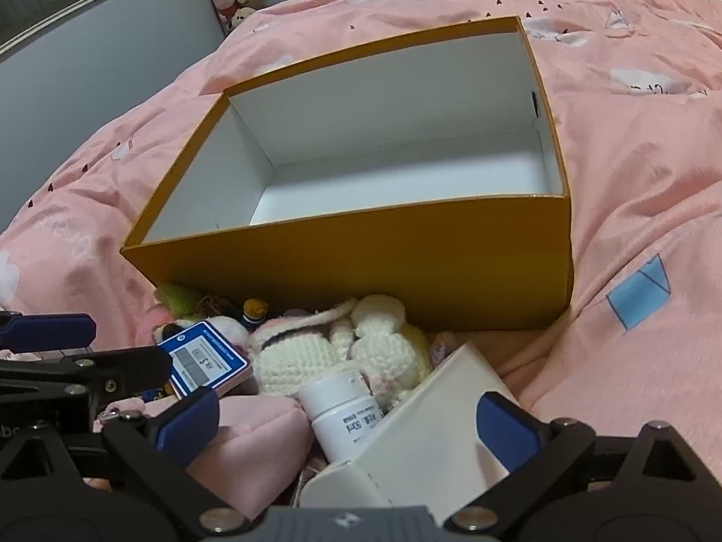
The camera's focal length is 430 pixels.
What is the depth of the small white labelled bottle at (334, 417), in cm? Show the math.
True size ≈ 3.0 cm
Edges: (313, 428), (373, 398)
Size in pixels = √((373 − 313)² + (428 − 398)²) = 67 px
Distance = focal length × true size ÷ size in pixels = 430 × 3.0 ÷ 67 = 19.3 cm
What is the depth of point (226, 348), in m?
0.22
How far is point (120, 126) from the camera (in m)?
0.62
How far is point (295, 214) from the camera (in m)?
0.41
